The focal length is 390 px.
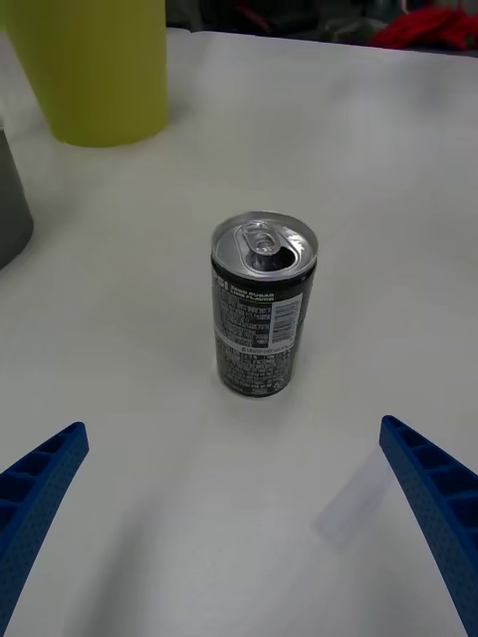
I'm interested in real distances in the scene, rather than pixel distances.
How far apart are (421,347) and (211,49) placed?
76.1 centimetres

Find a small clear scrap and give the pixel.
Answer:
[351, 496]

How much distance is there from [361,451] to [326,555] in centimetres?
6.1

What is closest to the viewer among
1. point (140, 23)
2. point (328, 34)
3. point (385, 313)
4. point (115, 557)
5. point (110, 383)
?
point (115, 557)

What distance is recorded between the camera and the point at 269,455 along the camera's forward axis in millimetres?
226

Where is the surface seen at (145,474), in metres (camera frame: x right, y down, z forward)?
(-0.051, 0.086, 0.218)

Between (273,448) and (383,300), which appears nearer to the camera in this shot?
(273,448)

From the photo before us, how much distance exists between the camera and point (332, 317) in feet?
0.980

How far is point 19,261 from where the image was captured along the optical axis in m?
0.340

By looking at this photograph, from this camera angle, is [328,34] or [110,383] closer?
[110,383]

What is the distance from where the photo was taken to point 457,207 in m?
0.400

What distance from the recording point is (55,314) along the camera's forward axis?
0.981 ft

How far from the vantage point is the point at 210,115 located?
550 millimetres

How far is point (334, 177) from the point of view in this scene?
1.440 ft

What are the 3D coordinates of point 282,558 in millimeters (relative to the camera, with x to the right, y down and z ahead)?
(22, 117, 190)

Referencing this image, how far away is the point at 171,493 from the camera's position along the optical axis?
21.1 centimetres

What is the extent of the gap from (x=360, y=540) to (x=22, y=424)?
20.4 cm

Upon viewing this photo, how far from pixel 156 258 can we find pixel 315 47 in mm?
690
